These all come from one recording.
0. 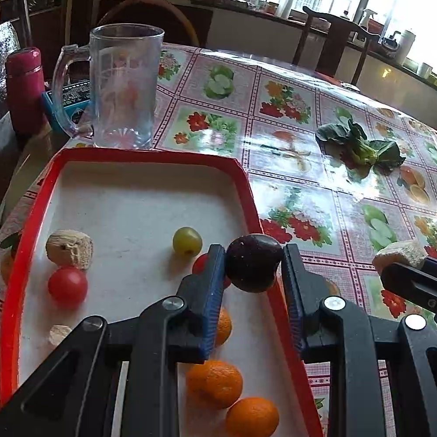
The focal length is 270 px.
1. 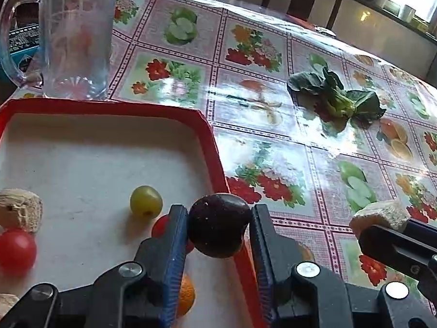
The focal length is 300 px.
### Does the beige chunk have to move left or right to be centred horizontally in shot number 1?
Right

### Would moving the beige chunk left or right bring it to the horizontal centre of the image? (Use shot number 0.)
Right

